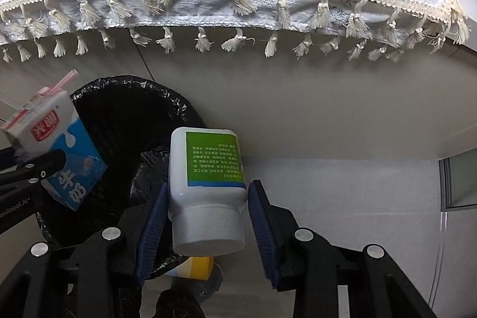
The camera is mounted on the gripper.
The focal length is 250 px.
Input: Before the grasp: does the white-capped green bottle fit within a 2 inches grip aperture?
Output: Yes.
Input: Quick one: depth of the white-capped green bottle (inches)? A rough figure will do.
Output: Its depth is about 4 inches.
